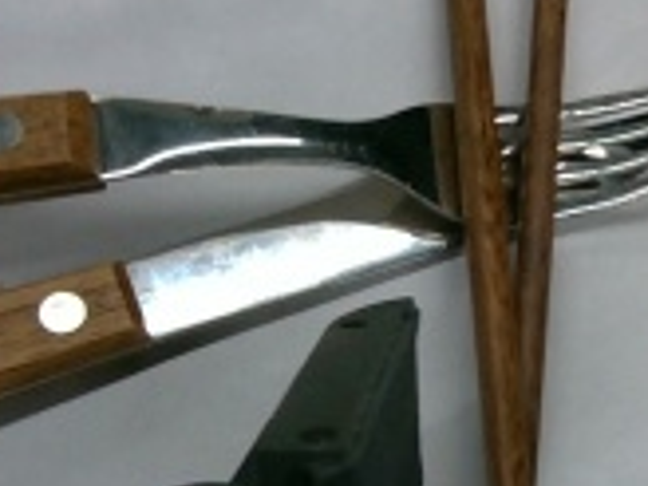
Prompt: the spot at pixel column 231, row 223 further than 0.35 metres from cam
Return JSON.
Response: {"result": false}

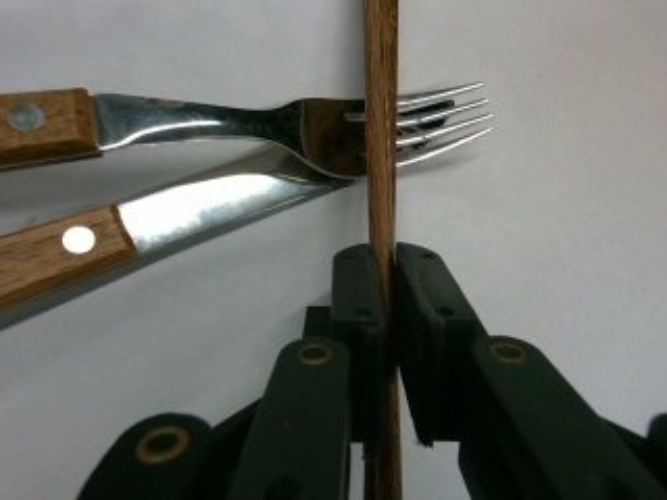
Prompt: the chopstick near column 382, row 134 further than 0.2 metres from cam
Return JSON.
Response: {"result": false}

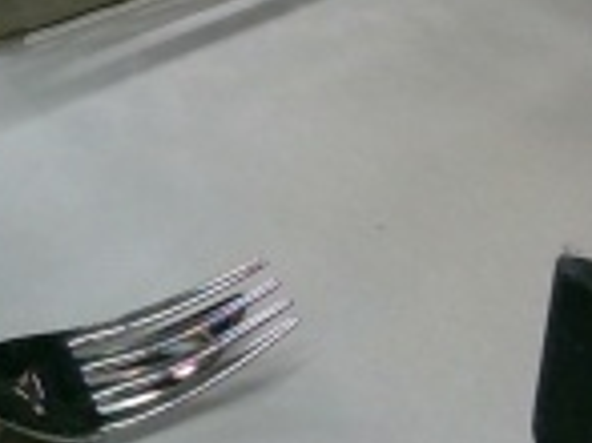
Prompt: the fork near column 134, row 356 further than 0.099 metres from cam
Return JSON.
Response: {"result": true}

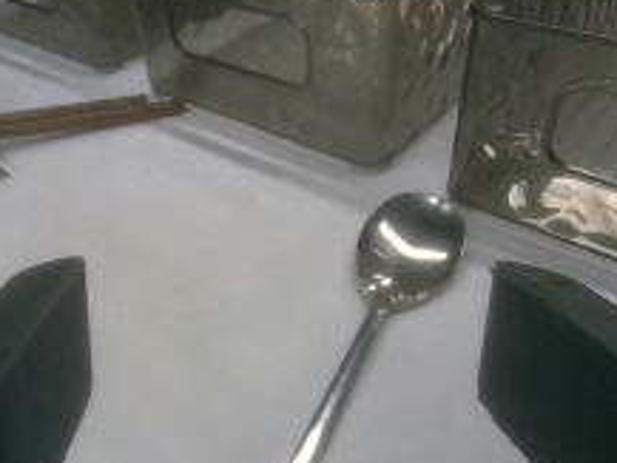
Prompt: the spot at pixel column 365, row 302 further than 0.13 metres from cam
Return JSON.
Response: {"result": true}

